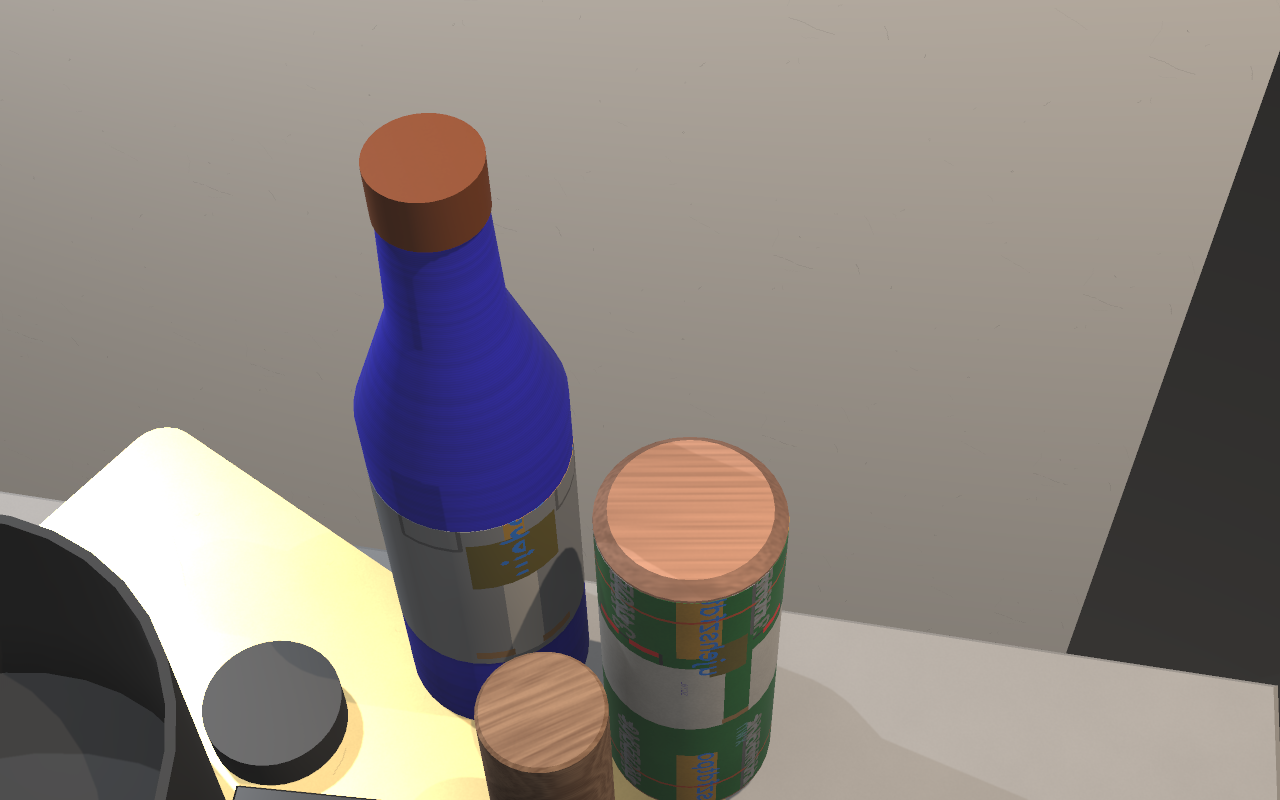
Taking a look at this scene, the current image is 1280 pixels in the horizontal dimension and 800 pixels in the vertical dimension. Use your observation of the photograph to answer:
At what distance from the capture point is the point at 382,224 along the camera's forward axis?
418 mm

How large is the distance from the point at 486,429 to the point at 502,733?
8.5 cm

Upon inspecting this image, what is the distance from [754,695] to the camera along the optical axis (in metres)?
0.515

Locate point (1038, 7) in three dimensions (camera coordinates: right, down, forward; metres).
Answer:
(0.176, -0.174, 0.780)

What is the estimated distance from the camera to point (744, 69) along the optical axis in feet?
2.756

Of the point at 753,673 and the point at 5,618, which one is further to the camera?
the point at 5,618

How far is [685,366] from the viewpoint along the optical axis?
1030 millimetres

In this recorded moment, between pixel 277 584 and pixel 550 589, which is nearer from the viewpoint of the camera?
pixel 550 589

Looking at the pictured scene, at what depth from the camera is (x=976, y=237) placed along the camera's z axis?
2.955 feet

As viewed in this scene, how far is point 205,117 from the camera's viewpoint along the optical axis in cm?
93.7

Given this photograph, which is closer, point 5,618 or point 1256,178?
point 5,618

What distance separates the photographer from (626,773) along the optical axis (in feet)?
1.836

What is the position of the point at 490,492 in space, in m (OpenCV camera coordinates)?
(-0.040, 0.025, 0.477)

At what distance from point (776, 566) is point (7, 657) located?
0.902 feet

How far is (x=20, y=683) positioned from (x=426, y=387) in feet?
0.737

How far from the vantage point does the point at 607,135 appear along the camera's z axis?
892 mm

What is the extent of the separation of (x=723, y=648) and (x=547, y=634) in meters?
0.086
